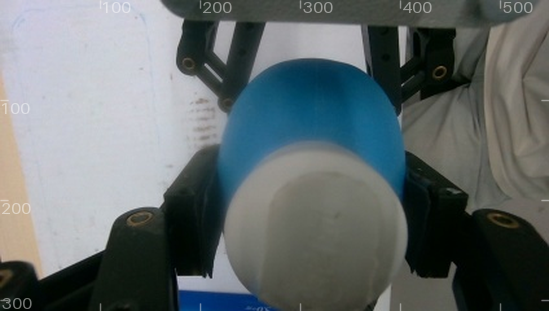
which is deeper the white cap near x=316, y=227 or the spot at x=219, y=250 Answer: the spot at x=219, y=250
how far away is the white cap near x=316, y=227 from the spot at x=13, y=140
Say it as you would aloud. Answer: four hundred eighty-six millimetres
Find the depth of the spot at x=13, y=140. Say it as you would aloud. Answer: three hundred eighty millimetres
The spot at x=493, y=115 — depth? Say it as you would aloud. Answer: four hundred five millimetres
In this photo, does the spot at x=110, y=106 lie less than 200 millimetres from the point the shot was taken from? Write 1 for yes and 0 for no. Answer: 0
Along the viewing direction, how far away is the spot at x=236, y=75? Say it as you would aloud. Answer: one hundred fifteen millimetres
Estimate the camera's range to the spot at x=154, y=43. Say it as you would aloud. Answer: three hundred thirty-six millimetres
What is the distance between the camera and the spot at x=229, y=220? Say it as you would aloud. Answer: sixty-six millimetres
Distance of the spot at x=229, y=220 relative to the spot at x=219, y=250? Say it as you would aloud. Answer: three hundred thirty-eight millimetres
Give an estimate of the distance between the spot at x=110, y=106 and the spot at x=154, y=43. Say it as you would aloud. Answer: ninety-nine millimetres
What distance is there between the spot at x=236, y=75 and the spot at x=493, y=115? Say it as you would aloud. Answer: four hundred forty-five millimetres
